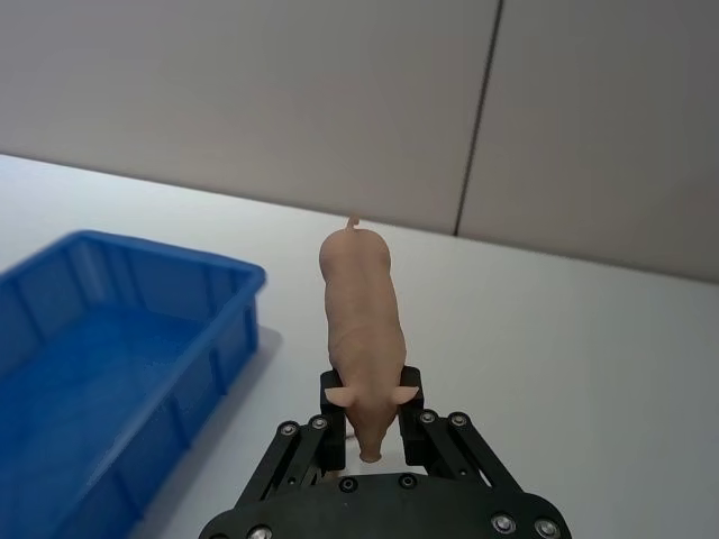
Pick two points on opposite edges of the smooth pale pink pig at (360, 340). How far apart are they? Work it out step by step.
True span ≈ 2.9 cm
Endpoints: (328, 347), (403, 333)
Apparent span = √((403 - 328)² + (347 - 333)²) = 76 px
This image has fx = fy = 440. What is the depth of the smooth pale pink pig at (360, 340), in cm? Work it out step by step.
Distance from the camera = focal length × true span / apparent span = 440 × 2.9 / 76 = 16.8 cm
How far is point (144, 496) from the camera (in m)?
0.248
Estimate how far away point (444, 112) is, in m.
0.472
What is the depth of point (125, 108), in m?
0.582
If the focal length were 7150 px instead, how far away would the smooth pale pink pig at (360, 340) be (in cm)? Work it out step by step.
Distance from the camera = focal length × true span / apparent span = 7150 × 2.9 / 76 = 272.8 cm
